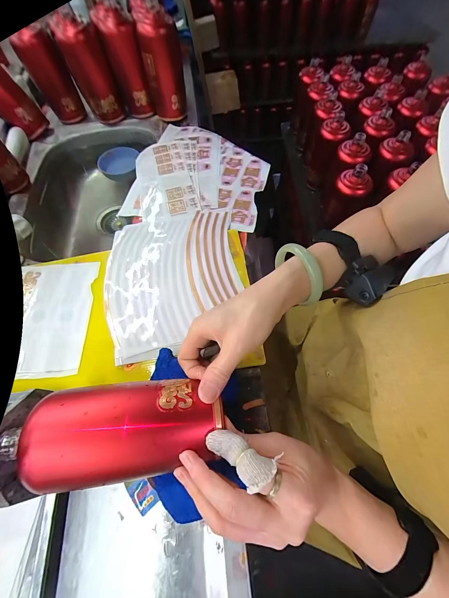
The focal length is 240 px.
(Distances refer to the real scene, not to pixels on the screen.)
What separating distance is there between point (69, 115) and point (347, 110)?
0.803m

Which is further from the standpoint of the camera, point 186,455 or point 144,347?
point 144,347

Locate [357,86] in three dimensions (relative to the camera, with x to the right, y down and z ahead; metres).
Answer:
(0.404, -0.642, 0.752)

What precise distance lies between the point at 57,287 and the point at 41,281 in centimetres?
3.1

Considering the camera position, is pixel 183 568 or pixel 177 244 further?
pixel 177 244

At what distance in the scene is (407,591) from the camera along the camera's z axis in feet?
0.620

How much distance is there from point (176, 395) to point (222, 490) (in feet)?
0.267

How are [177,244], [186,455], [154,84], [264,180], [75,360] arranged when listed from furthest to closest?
[154,84], [264,180], [177,244], [75,360], [186,455]

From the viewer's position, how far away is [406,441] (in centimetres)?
16.6

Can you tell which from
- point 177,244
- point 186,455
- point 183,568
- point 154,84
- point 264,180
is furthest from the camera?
point 154,84

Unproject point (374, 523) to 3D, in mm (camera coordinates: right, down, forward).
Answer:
(135, 203, 206)

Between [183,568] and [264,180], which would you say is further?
[264,180]

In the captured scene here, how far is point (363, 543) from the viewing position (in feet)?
0.665

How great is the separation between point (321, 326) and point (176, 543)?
0.336 metres

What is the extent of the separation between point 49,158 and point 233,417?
803 millimetres

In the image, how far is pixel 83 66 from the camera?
560 mm

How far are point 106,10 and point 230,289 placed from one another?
634 mm

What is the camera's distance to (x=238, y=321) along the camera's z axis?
0.724ft

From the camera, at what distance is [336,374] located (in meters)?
0.309

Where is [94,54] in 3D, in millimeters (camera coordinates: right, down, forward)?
(-281, -525, 547)

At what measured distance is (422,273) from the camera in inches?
7.63

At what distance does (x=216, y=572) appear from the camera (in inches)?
9.35

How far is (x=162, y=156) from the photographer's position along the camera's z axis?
0.551 meters
